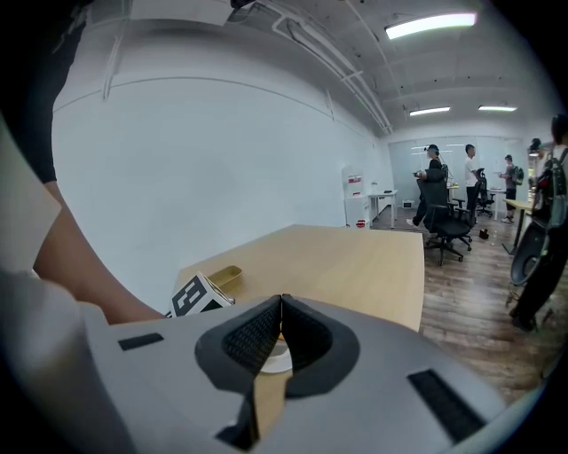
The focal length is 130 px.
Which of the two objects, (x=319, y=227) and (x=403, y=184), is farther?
(x=403, y=184)

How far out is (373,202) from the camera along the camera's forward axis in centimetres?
284.8

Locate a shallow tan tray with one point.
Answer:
[226, 276]

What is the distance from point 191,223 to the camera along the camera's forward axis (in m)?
0.72

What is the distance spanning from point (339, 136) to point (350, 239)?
6.204ft

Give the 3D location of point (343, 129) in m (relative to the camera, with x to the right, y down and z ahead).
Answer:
(1.009, -1.658, 1.827)

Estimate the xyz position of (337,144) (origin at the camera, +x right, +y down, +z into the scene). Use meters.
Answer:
(0.795, -1.234, 1.699)

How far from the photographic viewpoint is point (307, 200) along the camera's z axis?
1360 millimetres

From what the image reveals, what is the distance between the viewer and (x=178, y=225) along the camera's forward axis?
675mm

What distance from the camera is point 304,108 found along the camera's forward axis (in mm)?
1242

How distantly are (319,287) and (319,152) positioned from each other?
5.074 ft

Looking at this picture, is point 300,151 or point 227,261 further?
point 300,151

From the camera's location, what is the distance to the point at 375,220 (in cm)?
294.0

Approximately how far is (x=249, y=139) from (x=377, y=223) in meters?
3.13

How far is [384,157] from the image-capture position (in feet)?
11.64

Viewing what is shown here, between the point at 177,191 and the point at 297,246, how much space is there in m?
0.78

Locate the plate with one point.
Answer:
(278,362)

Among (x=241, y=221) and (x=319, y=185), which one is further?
(x=319, y=185)

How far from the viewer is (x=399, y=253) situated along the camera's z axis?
440 millimetres
